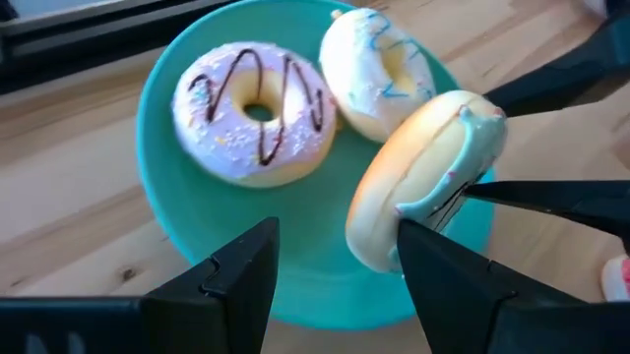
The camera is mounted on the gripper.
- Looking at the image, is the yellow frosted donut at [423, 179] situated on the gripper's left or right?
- Confirmed: right.
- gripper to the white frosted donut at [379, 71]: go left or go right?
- Looks like right.
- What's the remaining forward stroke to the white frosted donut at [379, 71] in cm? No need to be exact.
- Something like 8 cm.
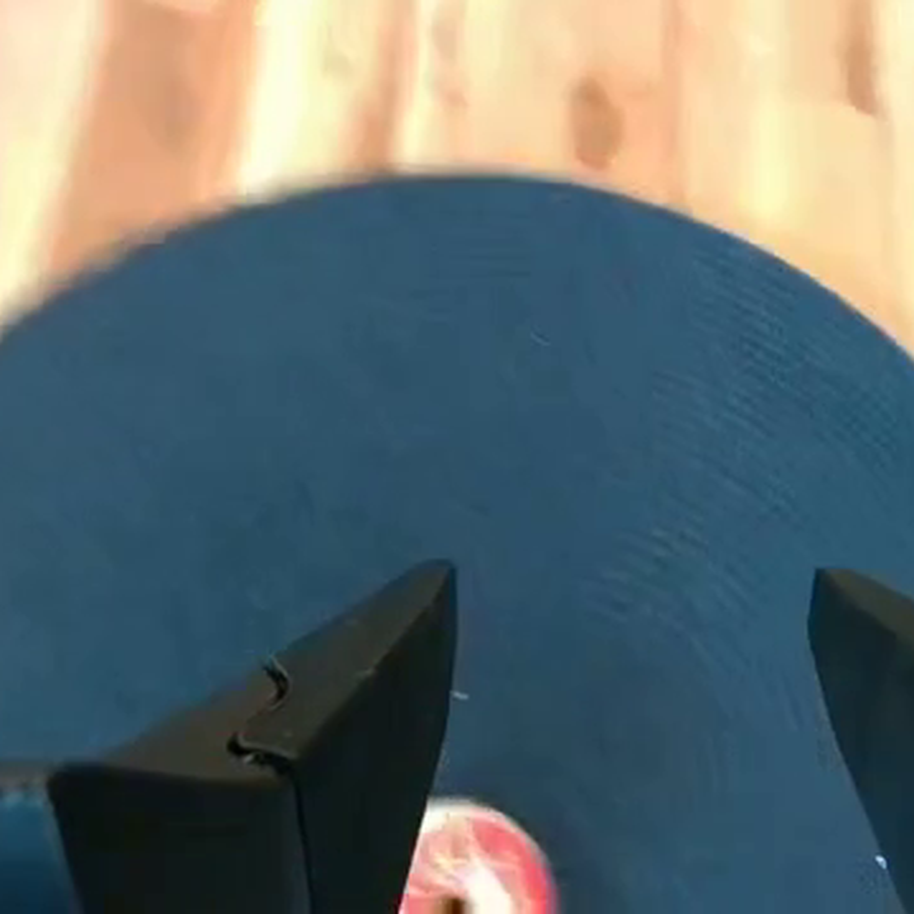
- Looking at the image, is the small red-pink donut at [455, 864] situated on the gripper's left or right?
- Confirmed: left.
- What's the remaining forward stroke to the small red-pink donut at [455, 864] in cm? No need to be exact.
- Something like 5 cm.
